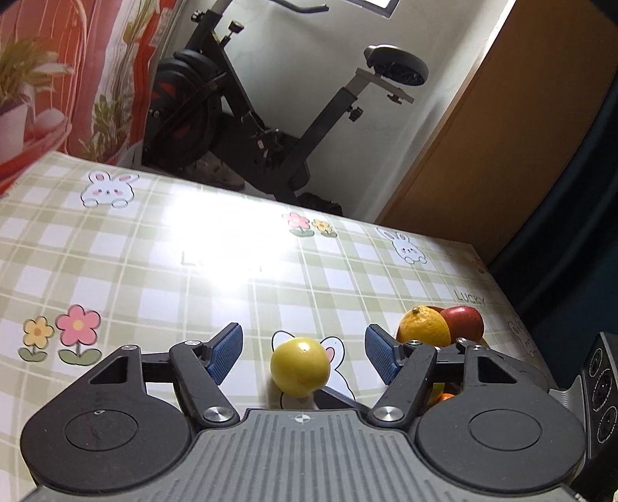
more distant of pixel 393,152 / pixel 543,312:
Pixel 393,152
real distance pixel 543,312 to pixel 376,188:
31.5 inches
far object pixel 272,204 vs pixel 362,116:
Pixel 362,116
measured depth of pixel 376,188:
43.9 inches
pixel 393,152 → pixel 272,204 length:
33.7 inches
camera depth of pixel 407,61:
23.7 inches
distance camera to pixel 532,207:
20.6 inches
